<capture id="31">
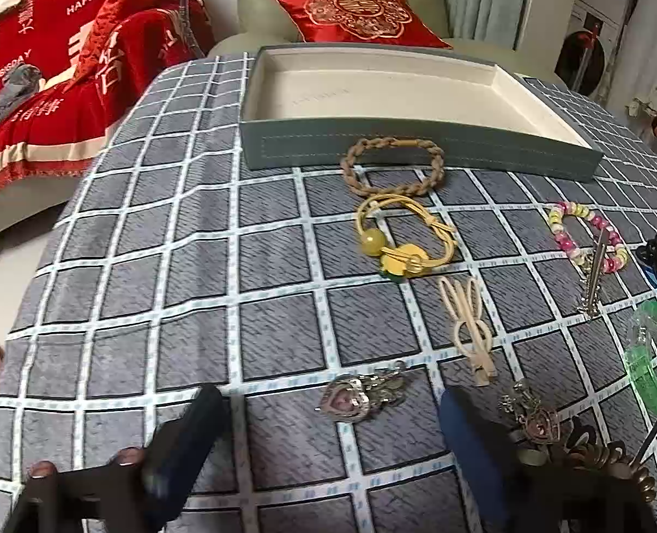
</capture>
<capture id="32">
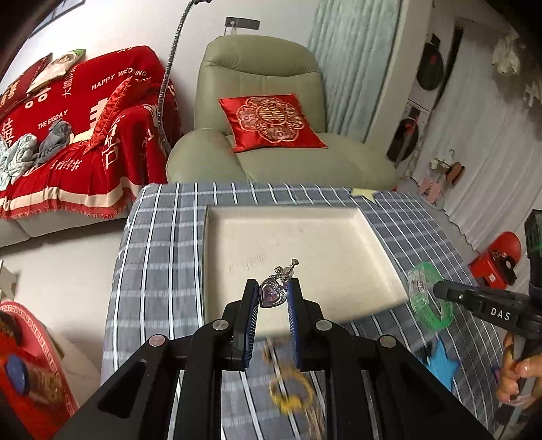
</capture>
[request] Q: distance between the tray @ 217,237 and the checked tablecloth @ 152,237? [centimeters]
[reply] ~10.9 cm
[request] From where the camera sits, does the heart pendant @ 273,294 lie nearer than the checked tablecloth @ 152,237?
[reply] yep
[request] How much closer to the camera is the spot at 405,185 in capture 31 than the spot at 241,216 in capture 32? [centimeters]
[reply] 16.3 cm
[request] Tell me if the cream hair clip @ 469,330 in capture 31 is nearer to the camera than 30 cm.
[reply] yep
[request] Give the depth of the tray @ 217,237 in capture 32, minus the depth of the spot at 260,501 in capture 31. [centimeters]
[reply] 23.0 cm
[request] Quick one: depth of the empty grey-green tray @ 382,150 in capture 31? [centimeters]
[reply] ~20.5 cm
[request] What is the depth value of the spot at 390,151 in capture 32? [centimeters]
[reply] ~159.0 cm
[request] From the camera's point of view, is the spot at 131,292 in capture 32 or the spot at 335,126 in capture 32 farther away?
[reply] the spot at 335,126 in capture 32
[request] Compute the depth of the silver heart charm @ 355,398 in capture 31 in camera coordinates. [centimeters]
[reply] ~11.8 cm
